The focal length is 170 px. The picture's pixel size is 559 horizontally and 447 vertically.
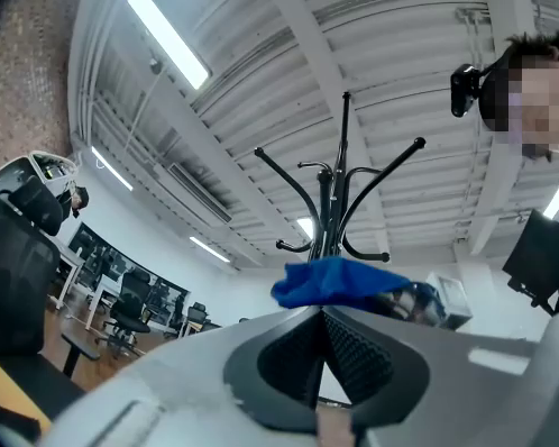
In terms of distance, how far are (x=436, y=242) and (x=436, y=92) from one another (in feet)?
8.819

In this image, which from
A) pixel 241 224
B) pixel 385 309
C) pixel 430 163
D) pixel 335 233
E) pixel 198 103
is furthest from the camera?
pixel 241 224

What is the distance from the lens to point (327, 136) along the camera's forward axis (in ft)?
5.513

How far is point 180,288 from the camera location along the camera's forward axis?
15.092 ft

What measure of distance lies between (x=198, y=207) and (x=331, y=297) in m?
3.431

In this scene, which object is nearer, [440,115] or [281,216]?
[440,115]

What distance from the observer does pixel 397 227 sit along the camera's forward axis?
2.394 meters

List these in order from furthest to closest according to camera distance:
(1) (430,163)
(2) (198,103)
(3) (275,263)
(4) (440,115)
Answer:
(3) (275,263) > (2) (198,103) > (1) (430,163) > (4) (440,115)

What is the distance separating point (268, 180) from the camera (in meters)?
2.528

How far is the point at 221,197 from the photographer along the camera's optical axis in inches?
128.26

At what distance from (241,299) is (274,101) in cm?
451.8

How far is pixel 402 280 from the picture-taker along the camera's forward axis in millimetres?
167

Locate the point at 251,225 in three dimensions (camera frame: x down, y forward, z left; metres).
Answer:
(0.039, 3.788, 0.607)

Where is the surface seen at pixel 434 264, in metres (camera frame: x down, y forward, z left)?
(0.783, 2.212, -2.776)

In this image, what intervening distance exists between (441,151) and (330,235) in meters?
2.064

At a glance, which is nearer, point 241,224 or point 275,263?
point 241,224

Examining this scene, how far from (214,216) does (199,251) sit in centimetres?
194.3

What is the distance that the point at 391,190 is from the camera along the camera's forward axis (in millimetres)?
1902

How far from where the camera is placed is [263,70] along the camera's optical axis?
1336 mm

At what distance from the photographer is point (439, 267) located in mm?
2128

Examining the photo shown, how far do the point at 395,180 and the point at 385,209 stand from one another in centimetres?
57.3

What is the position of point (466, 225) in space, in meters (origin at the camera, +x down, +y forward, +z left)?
(0.036, 1.740, -3.051)
